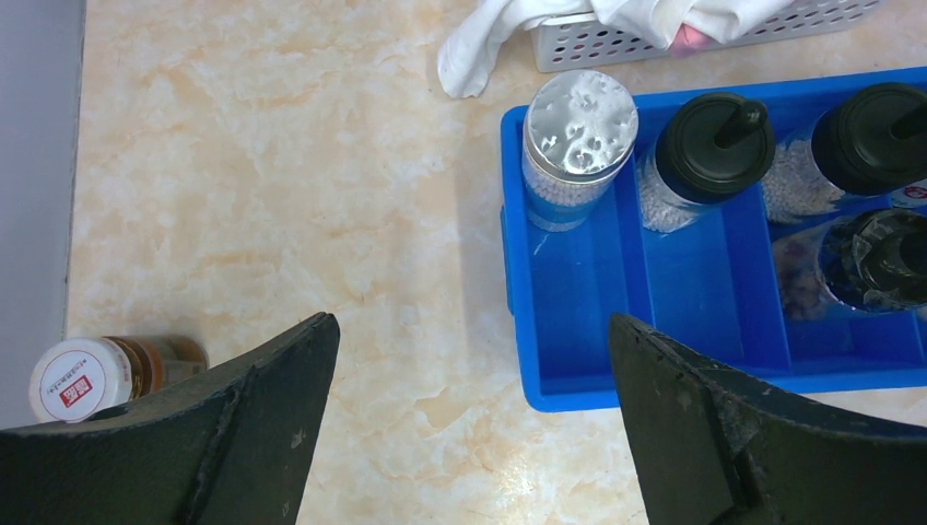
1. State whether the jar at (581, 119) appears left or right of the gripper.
right
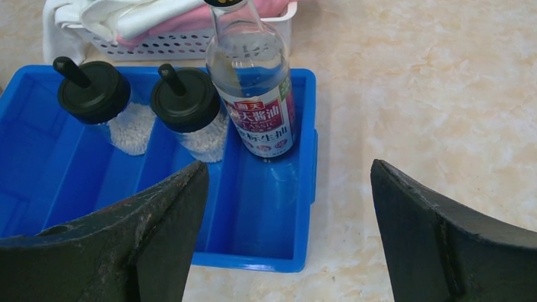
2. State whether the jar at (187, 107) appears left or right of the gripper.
left
